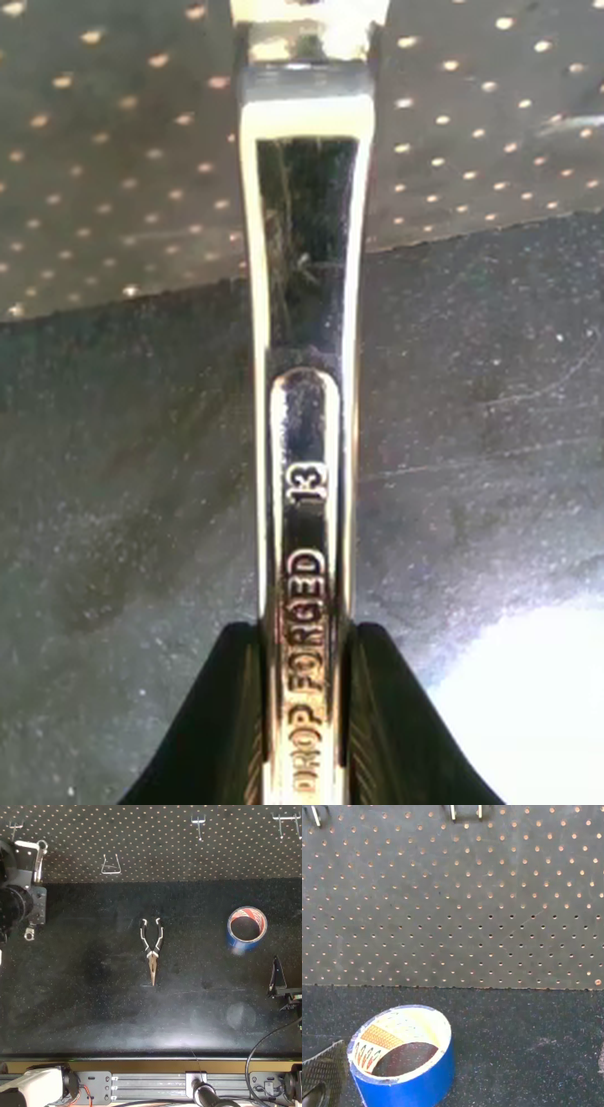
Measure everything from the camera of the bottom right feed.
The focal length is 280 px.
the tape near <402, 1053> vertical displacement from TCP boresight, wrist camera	15.4 cm down.
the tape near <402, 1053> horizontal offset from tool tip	7.9 cm left.
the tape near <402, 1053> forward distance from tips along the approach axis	13.4 cm.
